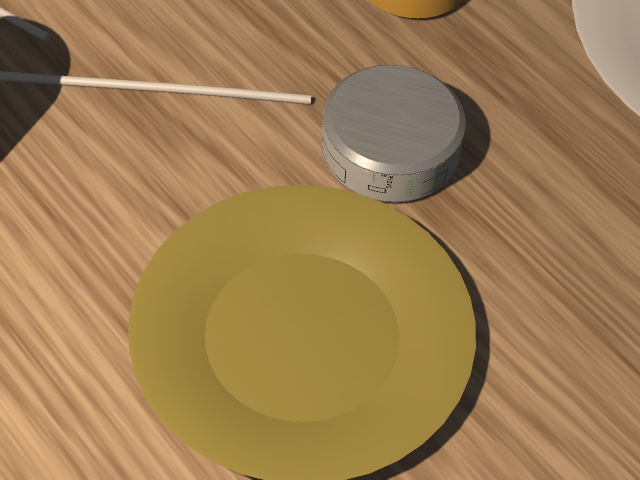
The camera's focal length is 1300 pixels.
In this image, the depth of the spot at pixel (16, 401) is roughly sixty-nine centimetres.
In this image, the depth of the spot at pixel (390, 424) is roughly sixty-eight centimetres.
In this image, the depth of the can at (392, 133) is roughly seventy-six centimetres.
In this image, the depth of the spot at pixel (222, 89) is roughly eighty-two centimetres.
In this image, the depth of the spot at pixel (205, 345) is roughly seventy-one centimetres.
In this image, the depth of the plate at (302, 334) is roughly seventy-two centimetres.
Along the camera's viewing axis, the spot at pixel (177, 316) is seventy-one centimetres out.
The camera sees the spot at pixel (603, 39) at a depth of eighty-four centimetres.
